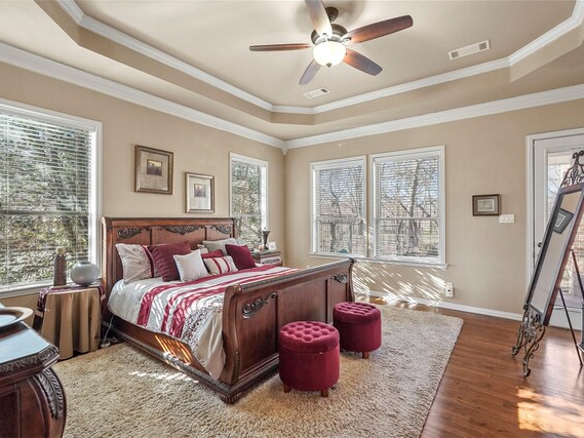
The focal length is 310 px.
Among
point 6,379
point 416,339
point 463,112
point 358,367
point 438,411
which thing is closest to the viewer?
point 6,379

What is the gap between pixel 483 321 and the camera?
13.1ft

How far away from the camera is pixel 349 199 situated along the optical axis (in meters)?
5.60

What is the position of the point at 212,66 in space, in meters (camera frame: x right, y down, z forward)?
(-0.96, -1.86, 3.78)

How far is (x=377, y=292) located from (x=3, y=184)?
16.4 feet

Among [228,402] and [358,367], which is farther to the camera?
[358,367]

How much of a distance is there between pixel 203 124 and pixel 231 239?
1.83 m

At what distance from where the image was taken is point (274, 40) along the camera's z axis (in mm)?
3244

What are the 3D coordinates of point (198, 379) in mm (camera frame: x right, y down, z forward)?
(-751, 1289, 2505)

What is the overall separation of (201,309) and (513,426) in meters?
2.32

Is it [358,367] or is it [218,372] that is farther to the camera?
[358,367]

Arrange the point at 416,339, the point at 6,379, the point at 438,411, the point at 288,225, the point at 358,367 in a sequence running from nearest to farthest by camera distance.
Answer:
1. the point at 6,379
2. the point at 438,411
3. the point at 358,367
4. the point at 416,339
5. the point at 288,225

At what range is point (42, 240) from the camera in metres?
3.27

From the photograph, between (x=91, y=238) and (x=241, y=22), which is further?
(x=91, y=238)

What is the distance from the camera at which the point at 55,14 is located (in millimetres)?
2604

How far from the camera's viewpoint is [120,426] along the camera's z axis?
2.03 m

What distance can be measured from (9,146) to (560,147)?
613 centimetres

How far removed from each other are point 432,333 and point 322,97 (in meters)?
3.56

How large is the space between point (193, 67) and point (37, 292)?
3.02 m

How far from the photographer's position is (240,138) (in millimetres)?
5440

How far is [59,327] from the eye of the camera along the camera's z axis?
9.81 ft

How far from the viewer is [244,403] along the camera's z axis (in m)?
2.26

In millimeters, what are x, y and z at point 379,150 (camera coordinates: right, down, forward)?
(1478, -1163, 5204)
